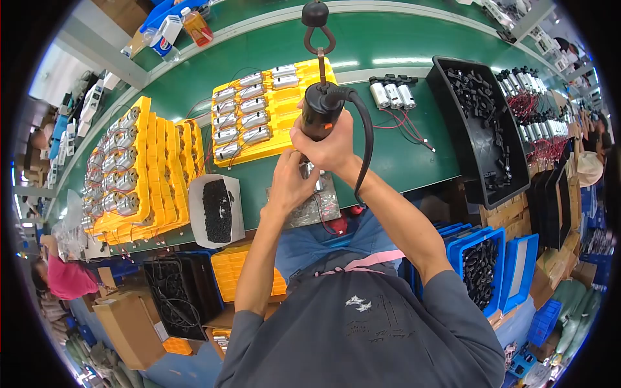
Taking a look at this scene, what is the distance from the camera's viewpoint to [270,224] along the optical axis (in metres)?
0.342

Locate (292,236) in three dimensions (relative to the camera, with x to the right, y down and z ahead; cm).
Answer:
(-7.5, 13.1, 59.7)

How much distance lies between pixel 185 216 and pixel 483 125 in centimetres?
83.5

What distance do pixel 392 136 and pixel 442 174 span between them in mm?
166

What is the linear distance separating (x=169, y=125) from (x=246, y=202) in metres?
0.261

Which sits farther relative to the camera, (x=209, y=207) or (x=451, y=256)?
(x=451, y=256)

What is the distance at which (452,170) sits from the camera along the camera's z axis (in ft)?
1.404

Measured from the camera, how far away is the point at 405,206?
0.275 metres

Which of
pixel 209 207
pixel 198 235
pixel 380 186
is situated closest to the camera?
pixel 380 186

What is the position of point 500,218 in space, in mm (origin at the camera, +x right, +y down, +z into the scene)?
(883, 117, 640)

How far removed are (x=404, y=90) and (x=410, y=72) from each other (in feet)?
0.354

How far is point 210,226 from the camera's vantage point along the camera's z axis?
1.366ft

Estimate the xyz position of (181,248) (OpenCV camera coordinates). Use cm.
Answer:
(-82.5, 33.3, 97.1)

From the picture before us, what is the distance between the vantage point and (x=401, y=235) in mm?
288

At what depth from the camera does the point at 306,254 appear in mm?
561

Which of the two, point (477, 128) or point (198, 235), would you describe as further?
point (477, 128)

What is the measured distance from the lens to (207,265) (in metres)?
0.808

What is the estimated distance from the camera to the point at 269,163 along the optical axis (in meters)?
0.440

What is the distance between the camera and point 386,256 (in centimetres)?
53.3

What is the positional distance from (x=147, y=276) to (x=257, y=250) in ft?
2.555

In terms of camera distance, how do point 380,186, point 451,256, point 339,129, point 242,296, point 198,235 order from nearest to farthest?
point 339,129 < point 380,186 < point 242,296 < point 198,235 < point 451,256

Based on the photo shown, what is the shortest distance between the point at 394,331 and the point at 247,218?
37.8cm
